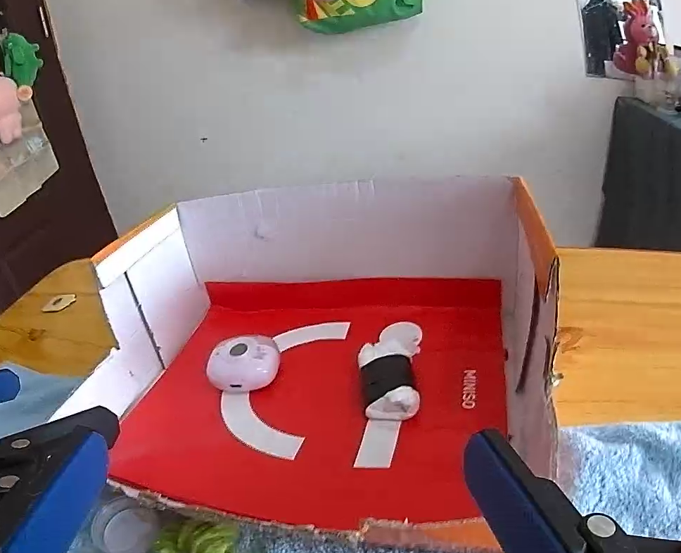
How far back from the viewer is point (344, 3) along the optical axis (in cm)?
95.0

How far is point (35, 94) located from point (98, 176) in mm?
454

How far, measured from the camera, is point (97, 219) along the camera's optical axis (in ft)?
5.079

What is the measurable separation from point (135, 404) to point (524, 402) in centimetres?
27.3

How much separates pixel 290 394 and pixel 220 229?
156 mm

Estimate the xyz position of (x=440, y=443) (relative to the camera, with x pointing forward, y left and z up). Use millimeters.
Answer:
(226, -58, -92)

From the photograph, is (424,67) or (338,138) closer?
(424,67)

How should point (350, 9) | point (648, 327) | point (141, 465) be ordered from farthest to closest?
point (350, 9) → point (648, 327) → point (141, 465)

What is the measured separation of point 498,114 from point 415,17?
0.360m

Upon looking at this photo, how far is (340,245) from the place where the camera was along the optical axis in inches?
13.40

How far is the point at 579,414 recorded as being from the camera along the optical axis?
0.771ft

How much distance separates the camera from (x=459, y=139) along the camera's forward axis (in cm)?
121.8

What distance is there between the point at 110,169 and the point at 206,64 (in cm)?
61.0

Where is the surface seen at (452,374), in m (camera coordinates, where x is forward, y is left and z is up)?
(0.276, -0.075, -0.063)

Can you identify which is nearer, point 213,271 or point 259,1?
point 213,271

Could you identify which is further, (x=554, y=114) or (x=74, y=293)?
(x=554, y=114)

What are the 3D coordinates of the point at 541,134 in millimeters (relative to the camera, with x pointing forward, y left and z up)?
(1151, -606, 424)

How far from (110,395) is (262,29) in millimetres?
1209

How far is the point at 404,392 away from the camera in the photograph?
243 mm

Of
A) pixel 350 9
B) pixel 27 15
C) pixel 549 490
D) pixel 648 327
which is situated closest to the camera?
pixel 549 490

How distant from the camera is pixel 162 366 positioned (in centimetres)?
33.1

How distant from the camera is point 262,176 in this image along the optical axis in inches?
55.44

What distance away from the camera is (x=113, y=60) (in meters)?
1.256
